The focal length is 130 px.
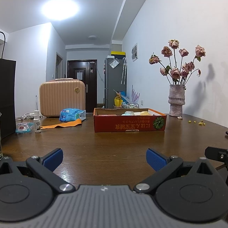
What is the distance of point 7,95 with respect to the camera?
40.1 centimetres

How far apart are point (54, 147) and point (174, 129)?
0.535 meters

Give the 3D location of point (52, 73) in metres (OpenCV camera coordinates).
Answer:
(-1.630, -1.104, 3.088)

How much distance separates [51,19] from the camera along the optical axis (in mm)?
2274

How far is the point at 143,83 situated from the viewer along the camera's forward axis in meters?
2.212

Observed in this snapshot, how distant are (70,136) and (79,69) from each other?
15.940ft

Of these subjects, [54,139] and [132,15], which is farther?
[132,15]

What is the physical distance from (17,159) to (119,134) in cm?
38.0

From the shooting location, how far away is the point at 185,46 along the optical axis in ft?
3.184

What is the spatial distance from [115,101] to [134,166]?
293.2 centimetres

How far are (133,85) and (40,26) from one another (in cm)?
280.5

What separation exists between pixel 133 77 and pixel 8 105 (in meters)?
2.635

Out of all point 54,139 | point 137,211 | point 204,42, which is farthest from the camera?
point 204,42

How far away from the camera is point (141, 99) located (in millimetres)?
2333

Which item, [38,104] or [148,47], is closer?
[148,47]

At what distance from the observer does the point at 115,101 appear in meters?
3.194

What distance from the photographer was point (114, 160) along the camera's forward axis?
320 millimetres

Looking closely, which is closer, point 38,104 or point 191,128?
point 191,128

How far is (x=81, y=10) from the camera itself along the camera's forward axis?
2.164m

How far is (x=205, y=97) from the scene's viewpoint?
2.698 feet

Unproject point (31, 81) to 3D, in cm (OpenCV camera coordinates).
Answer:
(-192.0, -78.4, 257.6)

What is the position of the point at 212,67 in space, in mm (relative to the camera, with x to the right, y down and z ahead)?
(719, -338, 703)

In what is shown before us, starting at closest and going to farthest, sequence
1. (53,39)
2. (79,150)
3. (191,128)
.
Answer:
1. (79,150)
2. (191,128)
3. (53,39)
